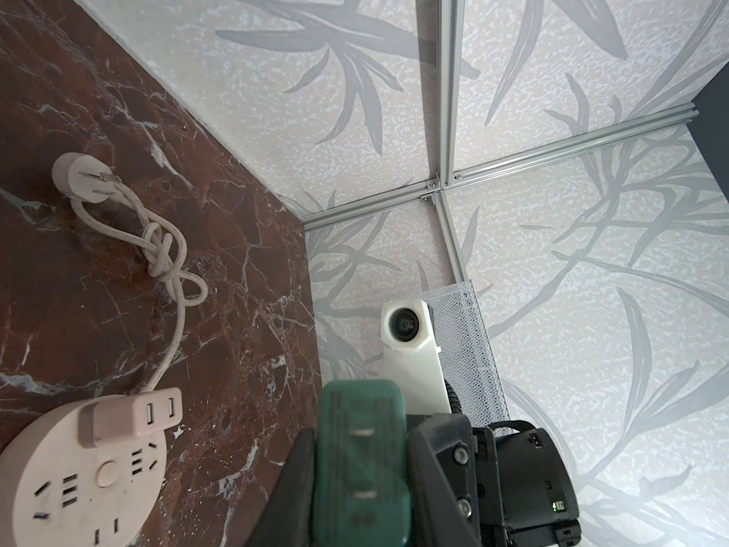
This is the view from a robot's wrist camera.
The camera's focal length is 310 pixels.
[request] Give a pixel on a plug, and its distance along the optical axis in centimetres. If something is missing from the image, reply skip.
[reply] 360,473, 8 centimetres
[request] Point to a beige adapter, then give the depth in centimetres. If something is missing from the image, reply skip.
[reply] 132,416, 20 centimetres
